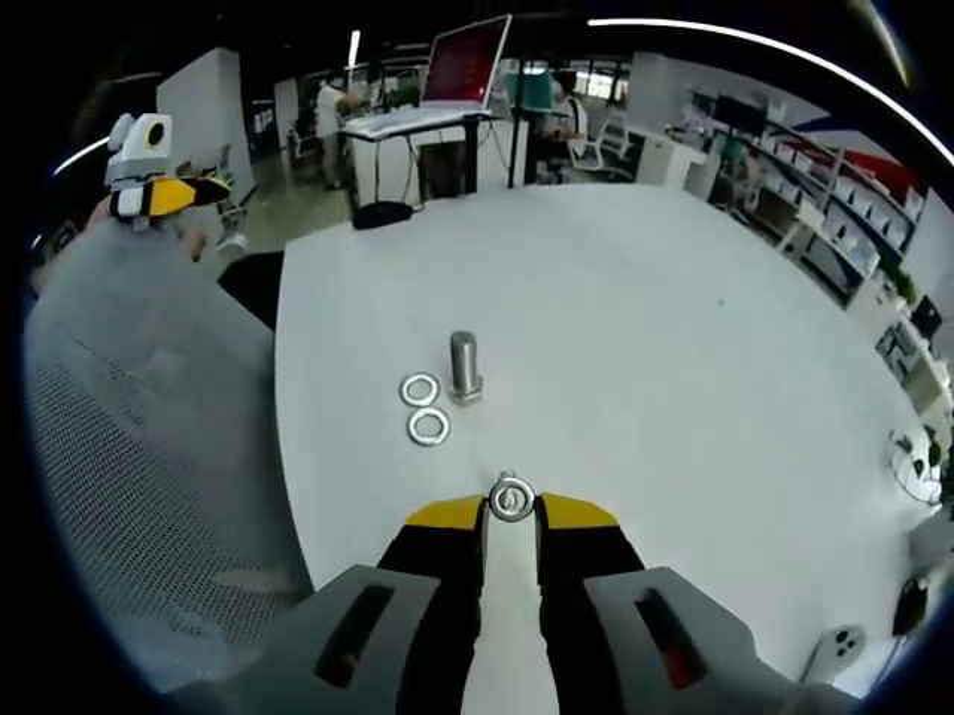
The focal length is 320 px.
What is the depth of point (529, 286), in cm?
38.2
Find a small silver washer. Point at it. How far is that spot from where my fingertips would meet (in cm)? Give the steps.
Where the fingertips would meet: at (525, 487), depth ≈ 12.8 cm
Small silver washer: at (428, 440), depth ≈ 24.0 cm
Forward = object depth − fingertip depth = 24.0 − 12.8 = 11.2 cm
Right of the fingertips ≈ -6.7 cm
Down from the fingertips ≈ 0.9 cm
Distance = √(forward² + right² + down²) = √(11.2² + (-6.7)² + 0.9²) = 13.1 cm
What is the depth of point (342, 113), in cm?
279.0
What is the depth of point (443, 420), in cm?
25.2
